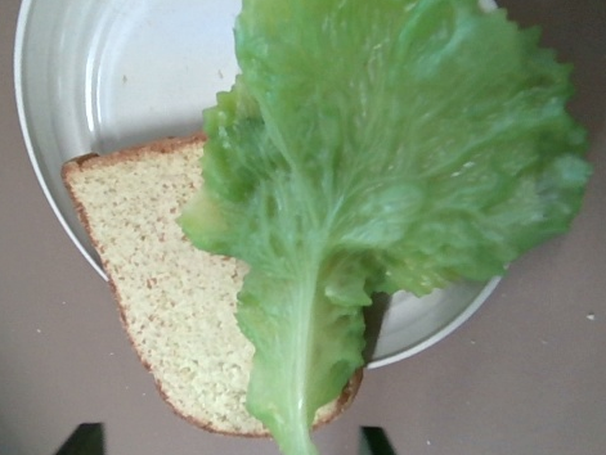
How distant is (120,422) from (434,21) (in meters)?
0.35

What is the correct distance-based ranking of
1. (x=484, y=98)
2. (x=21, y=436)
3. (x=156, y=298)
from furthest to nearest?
(x=21, y=436) > (x=156, y=298) > (x=484, y=98)

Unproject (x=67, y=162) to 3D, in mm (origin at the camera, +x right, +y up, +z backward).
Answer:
(-101, 28, -208)

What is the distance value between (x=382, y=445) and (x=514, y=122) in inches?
3.78

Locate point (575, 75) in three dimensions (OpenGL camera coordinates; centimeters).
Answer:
(8.4, 4.7, -16.2)

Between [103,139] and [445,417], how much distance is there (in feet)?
0.70

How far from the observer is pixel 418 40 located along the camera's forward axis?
0.14 m

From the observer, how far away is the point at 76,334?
323 mm

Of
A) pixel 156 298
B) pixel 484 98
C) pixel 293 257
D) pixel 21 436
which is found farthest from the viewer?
pixel 21 436

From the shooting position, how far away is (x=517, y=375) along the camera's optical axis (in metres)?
0.23

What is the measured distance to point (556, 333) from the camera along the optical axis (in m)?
0.21

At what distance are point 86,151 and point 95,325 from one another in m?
0.14

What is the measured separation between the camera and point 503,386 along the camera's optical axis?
0.762 feet

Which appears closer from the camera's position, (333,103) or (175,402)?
(333,103)

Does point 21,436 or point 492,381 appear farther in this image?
point 21,436

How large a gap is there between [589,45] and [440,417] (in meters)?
0.18

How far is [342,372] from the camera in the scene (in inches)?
7.54

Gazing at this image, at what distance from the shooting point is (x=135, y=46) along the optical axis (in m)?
0.19

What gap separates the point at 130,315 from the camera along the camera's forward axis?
22.2 cm

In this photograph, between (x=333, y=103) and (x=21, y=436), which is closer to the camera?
(x=333, y=103)

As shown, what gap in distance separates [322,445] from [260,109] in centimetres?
22.4

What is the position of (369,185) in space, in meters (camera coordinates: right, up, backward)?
(0.020, 0.012, -0.154)

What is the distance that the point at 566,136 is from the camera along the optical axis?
141mm
